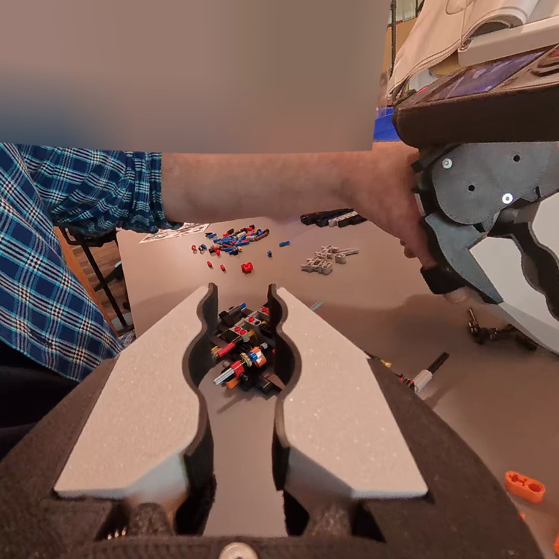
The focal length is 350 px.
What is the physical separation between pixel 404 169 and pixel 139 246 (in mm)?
575

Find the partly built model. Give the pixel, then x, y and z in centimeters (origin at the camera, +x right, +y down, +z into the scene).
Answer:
(246, 357), at (-2.8, 6.4, 27.6)

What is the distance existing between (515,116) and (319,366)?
152 mm

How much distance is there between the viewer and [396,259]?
425mm

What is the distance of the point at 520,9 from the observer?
39.8cm

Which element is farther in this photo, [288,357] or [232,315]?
[232,315]

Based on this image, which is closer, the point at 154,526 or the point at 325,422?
the point at 154,526

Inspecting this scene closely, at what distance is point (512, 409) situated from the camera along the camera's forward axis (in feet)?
0.733

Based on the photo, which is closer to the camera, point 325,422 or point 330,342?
point 325,422

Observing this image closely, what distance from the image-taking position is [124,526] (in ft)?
0.181

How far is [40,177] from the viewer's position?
0.957 ft

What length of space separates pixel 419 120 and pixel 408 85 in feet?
1.231

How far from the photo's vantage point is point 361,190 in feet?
0.939

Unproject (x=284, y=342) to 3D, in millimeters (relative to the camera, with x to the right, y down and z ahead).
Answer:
(1, 19, 100)

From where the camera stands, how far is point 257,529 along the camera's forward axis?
18.0 centimetres

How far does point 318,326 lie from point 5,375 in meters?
0.192

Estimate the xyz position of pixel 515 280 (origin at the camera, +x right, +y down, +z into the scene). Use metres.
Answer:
(0.144, 0.003, 0.237)

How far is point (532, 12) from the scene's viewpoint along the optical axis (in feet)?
1.346
